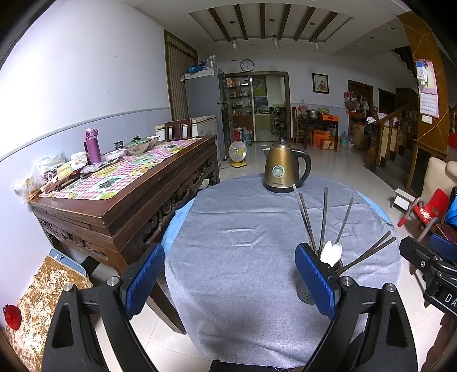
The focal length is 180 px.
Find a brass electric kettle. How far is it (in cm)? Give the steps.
Pixel: (281, 174)
Edges: (286, 141), (287, 192)
Apparent size = √((287 - 286)² + (192 - 141)²) = 51 px
Real size ≈ 21.8 cm
Depth = focal length · real size / apparent size = 180 · 21.8 / 51 = 76.9 cm
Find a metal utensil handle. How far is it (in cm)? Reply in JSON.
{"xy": [340, 235], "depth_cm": 29.4}
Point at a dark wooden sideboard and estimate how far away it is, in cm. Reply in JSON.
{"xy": [114, 230], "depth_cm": 35.1}
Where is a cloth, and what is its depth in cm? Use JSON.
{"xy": [232, 275], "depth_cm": 39.9}
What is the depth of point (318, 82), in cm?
354.4
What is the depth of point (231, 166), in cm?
294.1
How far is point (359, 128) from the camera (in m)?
3.533
